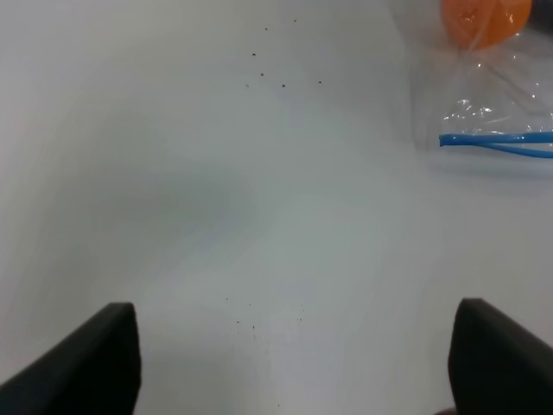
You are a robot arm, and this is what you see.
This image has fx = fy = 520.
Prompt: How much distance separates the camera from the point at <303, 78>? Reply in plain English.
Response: Maybe 17.9 in.

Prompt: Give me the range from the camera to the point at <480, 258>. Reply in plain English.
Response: The point at <480, 258> sits about 16.3 in away.

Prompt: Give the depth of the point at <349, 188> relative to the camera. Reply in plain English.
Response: 16.8 in, roughly.

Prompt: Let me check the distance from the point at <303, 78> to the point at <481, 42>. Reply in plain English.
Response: It comes to 6.3 in.

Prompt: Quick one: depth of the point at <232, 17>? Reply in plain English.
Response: Looks like 18.6 in.

